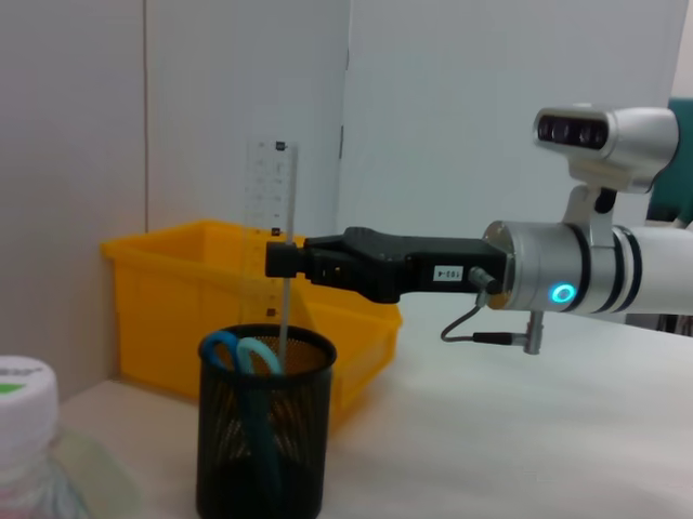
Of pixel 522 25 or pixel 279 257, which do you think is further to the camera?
pixel 522 25

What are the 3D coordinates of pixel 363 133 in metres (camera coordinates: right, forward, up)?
(0.033, 0.892, 0.174)

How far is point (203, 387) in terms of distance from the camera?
383 mm

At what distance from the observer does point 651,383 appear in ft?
2.09

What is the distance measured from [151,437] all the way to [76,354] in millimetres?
104

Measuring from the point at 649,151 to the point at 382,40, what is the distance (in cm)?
55.9

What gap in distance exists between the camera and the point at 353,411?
536mm

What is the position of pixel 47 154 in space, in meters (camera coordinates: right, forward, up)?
(-0.204, 0.466, 0.076)

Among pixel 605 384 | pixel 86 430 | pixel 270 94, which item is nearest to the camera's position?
pixel 86 430

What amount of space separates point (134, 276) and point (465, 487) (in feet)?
0.96

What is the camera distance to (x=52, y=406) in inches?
6.99

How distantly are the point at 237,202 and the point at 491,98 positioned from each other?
1.139 ft

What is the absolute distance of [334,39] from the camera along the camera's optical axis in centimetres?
83.2

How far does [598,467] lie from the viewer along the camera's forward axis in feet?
1.59

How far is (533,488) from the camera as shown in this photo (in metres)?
0.45

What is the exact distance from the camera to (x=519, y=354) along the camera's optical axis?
0.68 m

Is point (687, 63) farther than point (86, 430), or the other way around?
point (687, 63)

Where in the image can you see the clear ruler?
(272, 184)
